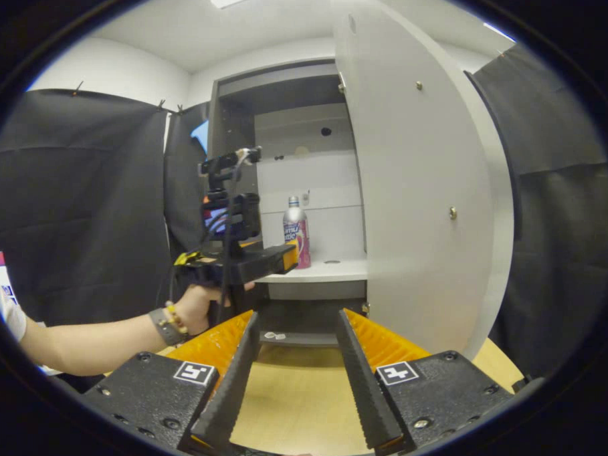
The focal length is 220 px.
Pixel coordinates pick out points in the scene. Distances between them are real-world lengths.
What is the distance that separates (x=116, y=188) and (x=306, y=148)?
986 mm

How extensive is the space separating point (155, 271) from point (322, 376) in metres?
0.990

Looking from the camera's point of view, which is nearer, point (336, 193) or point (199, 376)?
point (199, 376)

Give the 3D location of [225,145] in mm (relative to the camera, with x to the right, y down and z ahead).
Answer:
(-217, -261, 529)

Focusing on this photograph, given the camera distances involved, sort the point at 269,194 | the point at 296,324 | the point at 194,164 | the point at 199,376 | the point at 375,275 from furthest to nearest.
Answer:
the point at 194,164 > the point at 269,194 > the point at 296,324 > the point at 375,275 > the point at 199,376

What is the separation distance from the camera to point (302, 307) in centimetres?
68.8

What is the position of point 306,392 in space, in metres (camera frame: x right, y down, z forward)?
(0.010, 0.459, 0.380)

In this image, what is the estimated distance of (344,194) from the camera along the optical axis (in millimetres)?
696

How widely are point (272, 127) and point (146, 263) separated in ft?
3.155

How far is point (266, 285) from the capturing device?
757 mm

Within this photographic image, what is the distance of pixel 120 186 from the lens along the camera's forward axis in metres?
0.802

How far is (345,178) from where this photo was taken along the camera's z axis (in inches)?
27.19

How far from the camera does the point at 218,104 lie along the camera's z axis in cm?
48.2

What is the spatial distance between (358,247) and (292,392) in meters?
0.541

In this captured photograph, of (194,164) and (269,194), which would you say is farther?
(194,164)

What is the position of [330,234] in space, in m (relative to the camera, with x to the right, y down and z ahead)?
(0.087, 0.024, 0.711)

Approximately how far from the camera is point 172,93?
1.063 metres

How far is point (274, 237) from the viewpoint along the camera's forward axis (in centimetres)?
74.3

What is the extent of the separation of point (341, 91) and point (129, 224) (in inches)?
44.14

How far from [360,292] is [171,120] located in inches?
61.83

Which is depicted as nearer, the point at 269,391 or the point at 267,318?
the point at 269,391

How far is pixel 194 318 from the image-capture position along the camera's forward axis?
0.705 feet

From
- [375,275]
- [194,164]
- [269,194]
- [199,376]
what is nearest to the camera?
[199,376]
